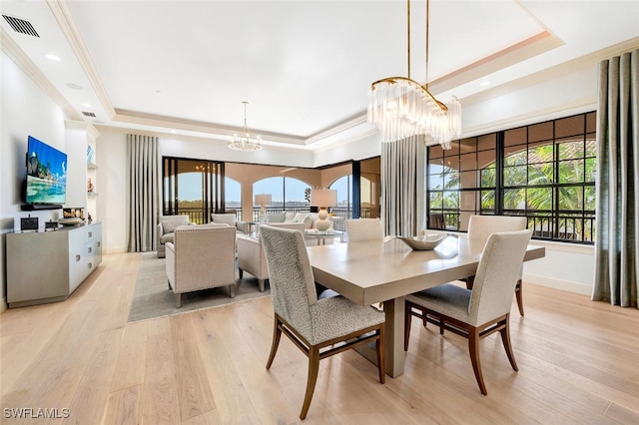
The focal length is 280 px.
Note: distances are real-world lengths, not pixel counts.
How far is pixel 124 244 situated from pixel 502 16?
7.22 meters

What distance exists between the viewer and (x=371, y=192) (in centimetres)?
698

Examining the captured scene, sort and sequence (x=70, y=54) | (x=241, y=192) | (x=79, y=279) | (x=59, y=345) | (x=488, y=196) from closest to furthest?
(x=59, y=345) → (x=70, y=54) → (x=79, y=279) → (x=488, y=196) → (x=241, y=192)

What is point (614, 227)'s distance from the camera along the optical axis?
2.89 m

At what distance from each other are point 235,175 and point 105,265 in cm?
410

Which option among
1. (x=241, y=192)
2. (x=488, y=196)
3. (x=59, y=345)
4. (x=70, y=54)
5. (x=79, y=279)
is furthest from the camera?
(x=241, y=192)

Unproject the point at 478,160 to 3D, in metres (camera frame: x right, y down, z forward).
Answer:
(2.48, -0.82, 4.30)

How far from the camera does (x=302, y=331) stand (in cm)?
149

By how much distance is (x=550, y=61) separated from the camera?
9.87 feet

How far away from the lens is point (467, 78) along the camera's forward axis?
347 centimetres

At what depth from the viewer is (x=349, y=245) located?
239 centimetres

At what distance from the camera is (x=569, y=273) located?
3.29 meters

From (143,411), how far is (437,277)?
1712 mm

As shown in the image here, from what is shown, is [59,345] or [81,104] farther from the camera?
[81,104]

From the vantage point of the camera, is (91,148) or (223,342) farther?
(91,148)

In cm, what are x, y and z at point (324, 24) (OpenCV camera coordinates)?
(5, -181, 265)

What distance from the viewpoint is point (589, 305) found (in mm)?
2848

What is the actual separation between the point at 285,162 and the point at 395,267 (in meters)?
6.65

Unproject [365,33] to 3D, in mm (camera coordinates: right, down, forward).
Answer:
(472, -1821, 2799)

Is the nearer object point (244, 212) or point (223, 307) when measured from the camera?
point (223, 307)

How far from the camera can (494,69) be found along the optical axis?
320 centimetres

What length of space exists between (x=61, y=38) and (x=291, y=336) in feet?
11.0

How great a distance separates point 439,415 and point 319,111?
15.6ft
